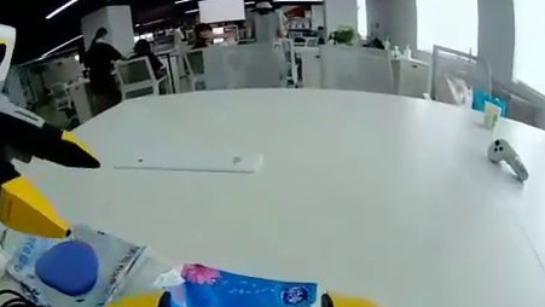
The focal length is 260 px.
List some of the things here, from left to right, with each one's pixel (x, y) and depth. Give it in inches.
- white chair: [59, 97]; 145.9 in
- blue oval object: [70, 267]; 9.7 in
- white chair: [135, 77]; 103.9 in
- green potted plant: [342, 35]; 107.1 in

